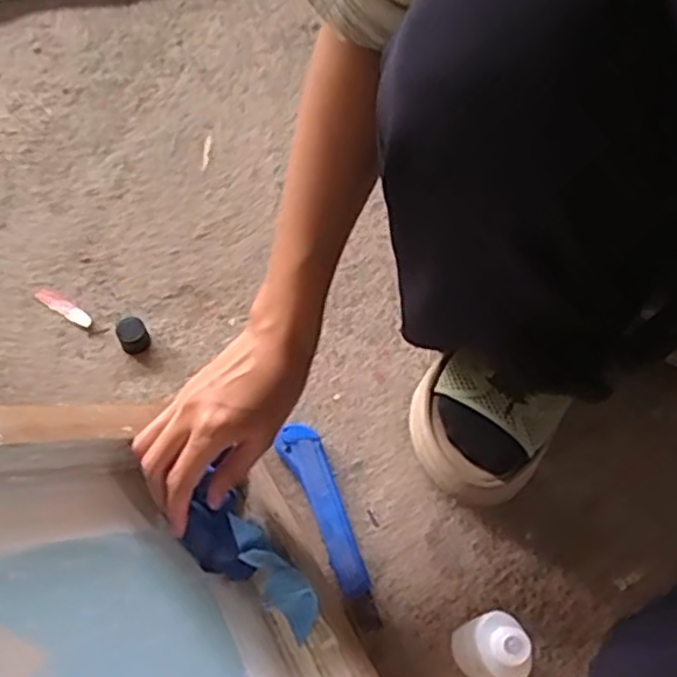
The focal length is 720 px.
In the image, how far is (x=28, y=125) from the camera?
0.705 metres

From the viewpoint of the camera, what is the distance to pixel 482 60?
0.240m

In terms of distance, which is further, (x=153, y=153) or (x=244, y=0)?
(x=244, y=0)

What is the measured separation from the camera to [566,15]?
22.6cm

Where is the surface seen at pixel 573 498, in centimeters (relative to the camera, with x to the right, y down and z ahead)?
(17.7, 12.1, 54.8)

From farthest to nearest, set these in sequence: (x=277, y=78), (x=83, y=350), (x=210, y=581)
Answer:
(x=277, y=78)
(x=83, y=350)
(x=210, y=581)

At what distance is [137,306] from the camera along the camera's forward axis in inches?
24.32

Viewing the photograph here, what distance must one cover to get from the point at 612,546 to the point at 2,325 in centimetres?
51.8

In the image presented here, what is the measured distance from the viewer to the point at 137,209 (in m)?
0.666

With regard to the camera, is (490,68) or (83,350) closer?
(490,68)

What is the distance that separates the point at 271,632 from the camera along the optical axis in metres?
0.469

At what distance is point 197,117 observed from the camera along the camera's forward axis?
28.08 inches

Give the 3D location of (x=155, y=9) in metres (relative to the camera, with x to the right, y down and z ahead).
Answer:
(-0.198, -0.355, 0.782)

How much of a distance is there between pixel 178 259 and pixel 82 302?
0.296 feet

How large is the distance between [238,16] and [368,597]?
607mm

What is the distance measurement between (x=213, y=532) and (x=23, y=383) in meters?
0.222

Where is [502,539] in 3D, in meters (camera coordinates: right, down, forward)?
(0.120, 0.148, 0.530)

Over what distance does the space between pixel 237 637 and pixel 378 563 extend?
0.397 ft

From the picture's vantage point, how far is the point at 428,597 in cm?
51.1

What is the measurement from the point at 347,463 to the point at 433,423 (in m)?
0.074

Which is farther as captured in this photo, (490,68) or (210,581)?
(210,581)

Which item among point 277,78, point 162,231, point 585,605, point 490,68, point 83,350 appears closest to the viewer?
point 490,68

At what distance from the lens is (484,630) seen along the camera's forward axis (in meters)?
0.432
